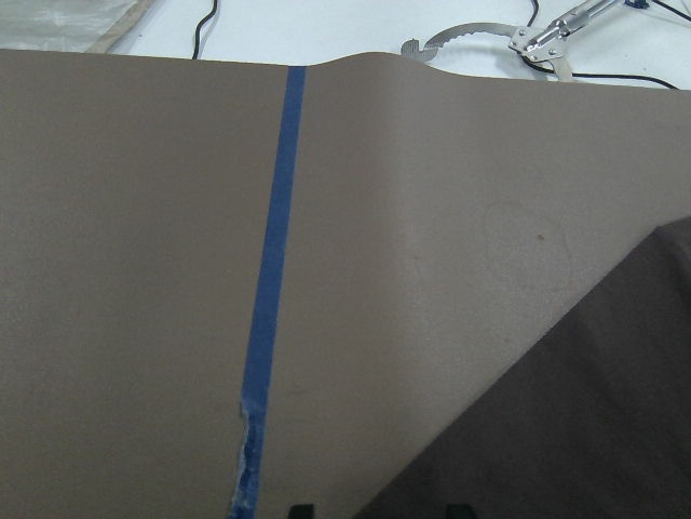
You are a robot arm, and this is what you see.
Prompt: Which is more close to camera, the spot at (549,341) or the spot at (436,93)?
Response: The spot at (549,341).

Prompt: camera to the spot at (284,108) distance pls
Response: 27.3 cm.

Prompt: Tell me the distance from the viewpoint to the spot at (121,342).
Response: 19.5 cm.

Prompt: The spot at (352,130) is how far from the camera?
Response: 26.6 cm.

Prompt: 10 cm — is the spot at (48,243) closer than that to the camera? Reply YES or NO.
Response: NO.

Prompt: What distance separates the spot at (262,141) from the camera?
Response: 25.8 cm.

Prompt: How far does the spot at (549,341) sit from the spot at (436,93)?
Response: 15.4 cm.

